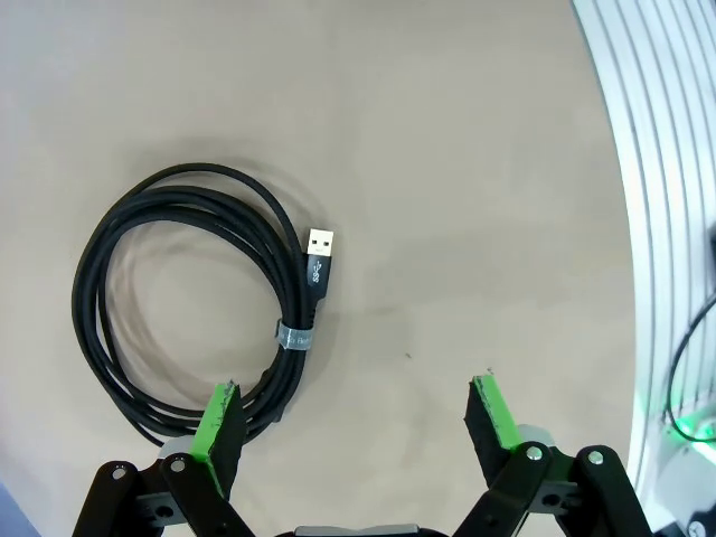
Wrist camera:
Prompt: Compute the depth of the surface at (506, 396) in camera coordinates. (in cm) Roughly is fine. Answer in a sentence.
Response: Relative to the camera, the surface at (506, 396) sits at a depth of 22 centimeters.

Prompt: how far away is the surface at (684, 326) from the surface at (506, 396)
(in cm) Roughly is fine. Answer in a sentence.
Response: The vector from the surface at (506, 396) to the surface at (684, 326) has a length of 32 centimeters.

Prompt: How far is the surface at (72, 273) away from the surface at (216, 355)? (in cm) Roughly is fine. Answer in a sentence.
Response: The surface at (72, 273) and the surface at (216, 355) sit about 11 centimeters from each other.

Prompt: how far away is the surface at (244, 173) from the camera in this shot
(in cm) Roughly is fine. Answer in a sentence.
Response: As far as I can tell, the surface at (244, 173) is 19 centimeters from the camera.

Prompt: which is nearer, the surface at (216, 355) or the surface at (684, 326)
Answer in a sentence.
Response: From the camera's viewpoint, the closer of the surface at (216, 355) and the surface at (684, 326) is the surface at (216, 355).

